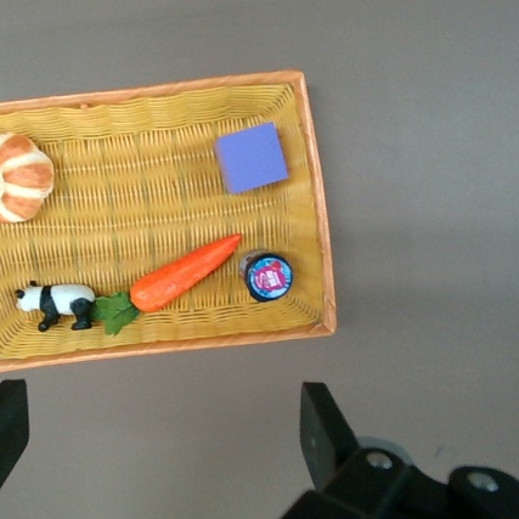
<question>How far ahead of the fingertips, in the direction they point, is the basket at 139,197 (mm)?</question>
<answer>Approximately 395 millimeters.</answer>
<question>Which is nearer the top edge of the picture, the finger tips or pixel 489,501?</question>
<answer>The finger tips are closer to the top edge than pixel 489,501.</answer>
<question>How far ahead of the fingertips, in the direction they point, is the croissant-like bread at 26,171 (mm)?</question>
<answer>Approximately 346 millimeters.</answer>
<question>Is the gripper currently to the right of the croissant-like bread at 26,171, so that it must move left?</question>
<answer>yep</answer>
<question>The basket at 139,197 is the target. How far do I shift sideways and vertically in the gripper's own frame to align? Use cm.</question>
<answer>The in-plane displacement from the gripper axis to the basket at 139,197 amounts to 5.4 centimeters to the left and 6.9 centimeters up.</answer>
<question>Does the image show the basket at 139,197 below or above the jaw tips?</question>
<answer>The basket at 139,197 appears above the jaw tips in the image.</answer>
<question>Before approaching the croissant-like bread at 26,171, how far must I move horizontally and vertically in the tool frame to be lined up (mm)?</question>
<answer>The gripper should go 169 millimeters to the left and 97 millimeters up.</answer>
